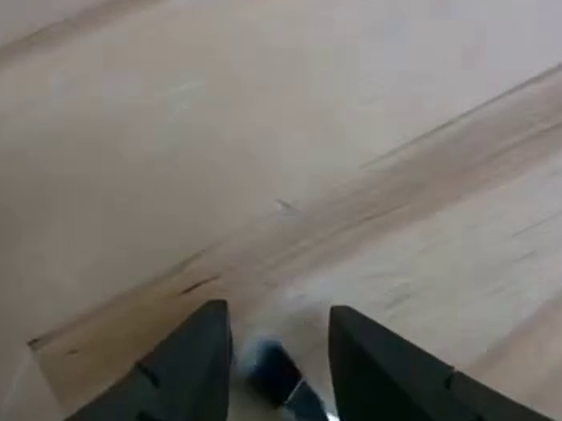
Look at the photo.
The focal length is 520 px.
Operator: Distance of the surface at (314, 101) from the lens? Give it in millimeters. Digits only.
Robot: 118
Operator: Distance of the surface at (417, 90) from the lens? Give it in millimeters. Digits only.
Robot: 124
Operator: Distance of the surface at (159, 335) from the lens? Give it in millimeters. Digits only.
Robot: 106
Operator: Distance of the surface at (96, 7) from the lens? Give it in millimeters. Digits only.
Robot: 110
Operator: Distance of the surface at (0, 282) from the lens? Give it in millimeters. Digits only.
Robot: 100
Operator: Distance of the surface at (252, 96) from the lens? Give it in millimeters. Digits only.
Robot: 115
